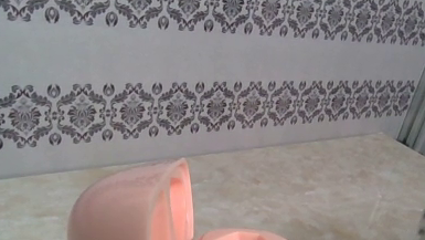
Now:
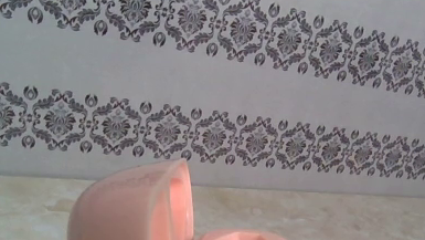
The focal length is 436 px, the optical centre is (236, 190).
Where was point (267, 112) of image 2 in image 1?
[136, 76]
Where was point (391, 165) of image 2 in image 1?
[283, 112]
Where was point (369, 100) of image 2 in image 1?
[244, 47]
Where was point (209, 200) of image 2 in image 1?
[91, 183]
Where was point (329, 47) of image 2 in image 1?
out of view
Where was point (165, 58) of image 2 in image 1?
out of view
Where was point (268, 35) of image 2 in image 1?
out of view
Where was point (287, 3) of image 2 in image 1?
out of view
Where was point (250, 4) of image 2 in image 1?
out of view
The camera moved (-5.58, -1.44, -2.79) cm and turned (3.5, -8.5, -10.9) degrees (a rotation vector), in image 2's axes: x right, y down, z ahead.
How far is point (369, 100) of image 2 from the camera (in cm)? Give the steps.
In image 1: (244, 47)
Lens distortion: small
Corrected for the turn = (244, 47) rotated by (-3.5, 8.5, 10.9) degrees = (333, 84)
Shift in x = 333 - 369 = -36 px
Pixels from centre = 333 - 236 = 97 px
Depth = (focal length * move right - pixels from centre * move ahead) / shift = (436 * (-5.58) - 97 * (-2.79)) / (-36) = (-2432.88 - (-270.63)) / (-36) = -2162.25 / (-36) = 60.1 cm
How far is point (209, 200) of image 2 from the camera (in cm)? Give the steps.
In image 1: (91, 183)
Lens distortion: small
Corrected for the turn = (91, 183) rotated by (-3.5, 8.5, 10.9) degrees = (161, 189)
Shift in x = 161 - 209 = -48 px
Pixels from centre = 161 - 236 = -75 px
Depth = (focal length * move right - pixels from centre * move ahead) / shift = (436 * (-5.58) - (-75) * (-2.79)) / (-48) = (-2432.88 - 209.25) / (-48) = -2642.13 / (-48) = 55.0 cm
